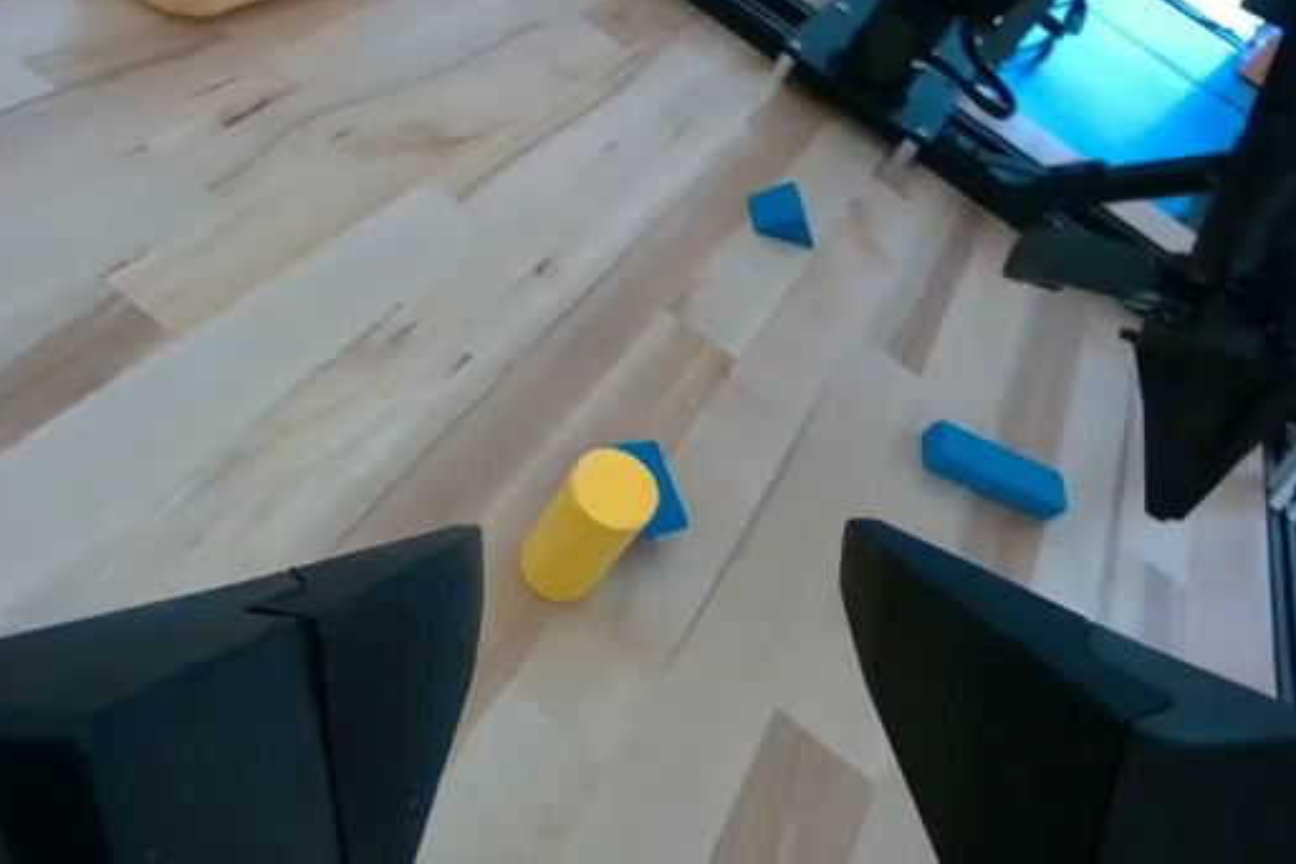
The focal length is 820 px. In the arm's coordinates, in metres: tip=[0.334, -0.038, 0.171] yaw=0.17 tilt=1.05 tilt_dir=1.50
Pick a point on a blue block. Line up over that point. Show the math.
Blue block: pixel (978, 463)
Spot straight below the gripper: (390, 821)
Error right in the picture ~ 0.263 m
Error up in the picture ~ 0.179 m
Picture right, in the arm's axes = (cos(yaw), sin(yaw)) = (cos(0.17), sin(0.17)) = (0.986, 0.169)
Picture up, in the arm's axes = (-sin(yaw), cos(yaw)) = (-0.169, 0.986)
Move = error right * picture right + error up * picture up = 0.263 * (0.986, 0.169) + 0.179 * (-0.169, 0.986) = (0.229, 0.221) m
Goal = tip + move = (0.334, -0.038) + (0.229, 0.221) = (0.563, 0.183) m
Distance to move = sqrt(0.229**2 + 0.221**2) = 0.318 m
Lined up before moving (within 0.02 m)? 0.318 >= 0.02, so no
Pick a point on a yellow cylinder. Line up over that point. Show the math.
Yellow cylinder: pixel (605, 506)
Spot straight below the gripper: (390, 821)
Error right in the picture ~ 0.043 m
Error up in the picture ~ 0.084 m
Picture right, in the arm's axes = (cos(yaw), sin(yaw)) = (cos(0.17), sin(0.17)) = (0.986, 0.169)
Picture up, in the arm's axes = (-sin(yaw), cos(yaw)) = (-0.169, 0.986)
Move = error right * picture right + error up * picture up = 0.043 * (0.986, 0.169) + 0.084 * (-0.169, 0.986) = (0.028, 0.090) m
Goal = tip + move = (0.334, -0.038) + (0.028, 0.090) = (0.362, 0.052) m
Distance to move = sqrt(0.028**2 + 0.090**2) = 0.094 m
Lined up before moving (within 0.02 m)? 0.094 >= 0.02, so no
